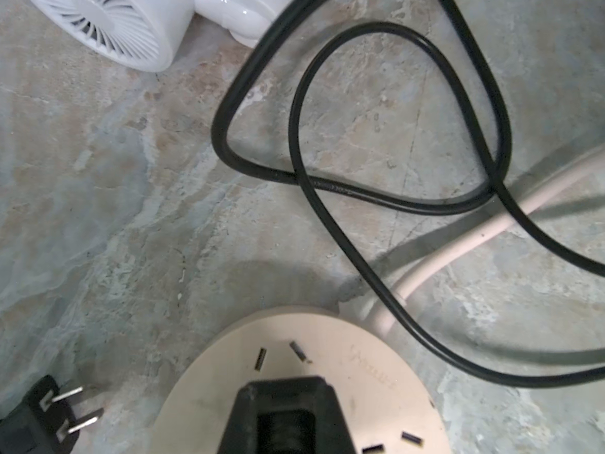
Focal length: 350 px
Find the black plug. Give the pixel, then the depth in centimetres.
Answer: x=283, y=435, 7.5 centimetres
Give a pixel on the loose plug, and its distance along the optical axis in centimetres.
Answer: x=39, y=435, 12.5 centimetres
